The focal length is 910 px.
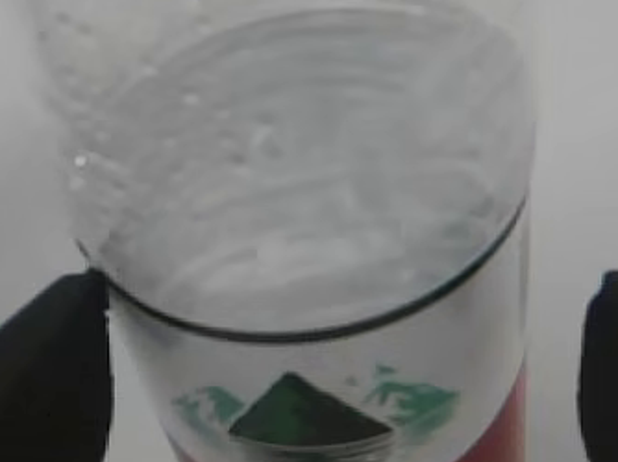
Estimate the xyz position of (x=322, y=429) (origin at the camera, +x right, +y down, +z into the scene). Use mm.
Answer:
(2, 25, 119)

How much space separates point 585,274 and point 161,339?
179 millimetres

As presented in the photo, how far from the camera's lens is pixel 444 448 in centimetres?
13.0

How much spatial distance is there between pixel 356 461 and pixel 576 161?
20.0 centimetres

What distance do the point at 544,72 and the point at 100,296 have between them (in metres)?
0.253

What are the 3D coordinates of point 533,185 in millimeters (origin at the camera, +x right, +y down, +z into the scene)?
(73, -15, 294)

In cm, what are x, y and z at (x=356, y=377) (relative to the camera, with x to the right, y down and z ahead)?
(0.6, 1.8, 11.4)

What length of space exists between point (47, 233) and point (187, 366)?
20.7cm

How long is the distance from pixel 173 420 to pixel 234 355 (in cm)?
2.7

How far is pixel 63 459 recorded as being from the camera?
0.107 meters

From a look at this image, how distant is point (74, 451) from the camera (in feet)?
0.362

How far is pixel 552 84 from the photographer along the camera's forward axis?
1.073 ft

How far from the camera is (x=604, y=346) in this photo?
0.111 metres

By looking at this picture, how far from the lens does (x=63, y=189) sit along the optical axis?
1.064 ft

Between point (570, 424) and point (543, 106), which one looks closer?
point (570, 424)

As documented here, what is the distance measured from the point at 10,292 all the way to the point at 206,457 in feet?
0.589

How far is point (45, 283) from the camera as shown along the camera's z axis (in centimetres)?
29.6

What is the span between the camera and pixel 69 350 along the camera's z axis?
106 millimetres

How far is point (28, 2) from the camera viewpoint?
1.358 ft
